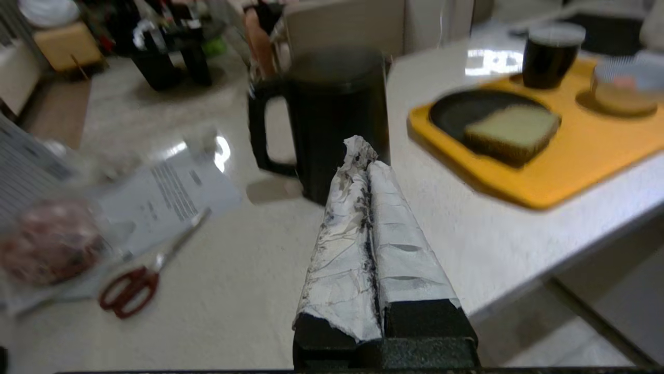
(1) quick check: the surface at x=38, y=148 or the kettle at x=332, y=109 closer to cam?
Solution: The kettle at x=332, y=109
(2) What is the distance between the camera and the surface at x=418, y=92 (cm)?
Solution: 69.8 cm
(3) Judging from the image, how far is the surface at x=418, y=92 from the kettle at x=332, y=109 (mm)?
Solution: 374 mm
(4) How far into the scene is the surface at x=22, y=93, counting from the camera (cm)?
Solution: 341.1 cm
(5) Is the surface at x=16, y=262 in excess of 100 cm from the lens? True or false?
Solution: False
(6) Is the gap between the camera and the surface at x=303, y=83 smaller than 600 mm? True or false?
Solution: True
